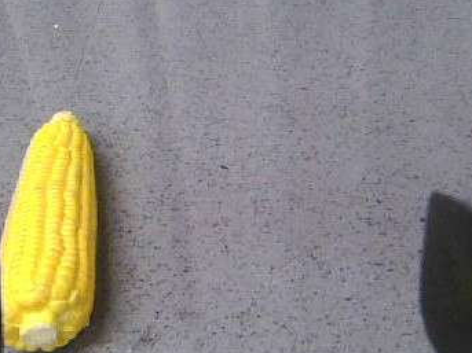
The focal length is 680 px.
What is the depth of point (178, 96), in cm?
52.0
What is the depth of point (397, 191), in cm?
41.0
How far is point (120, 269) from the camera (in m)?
0.379
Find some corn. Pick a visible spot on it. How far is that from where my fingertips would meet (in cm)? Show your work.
Where the fingertips would meet: at (219, 272), depth ≈ 11.7 cm
Corn: at (48, 239), depth ≈ 34.0 cm
Forward = object depth - fingertip depth = 34.0 - 11.7 = 22.3 cm
Right of the fingertips ≈ -8.0 cm
Down from the fingertips ≈ 4.5 cm
Distance = √(forward² + right² + down²) = √(22.3² + (-8.0)² + 4.5²) = 24.1 cm
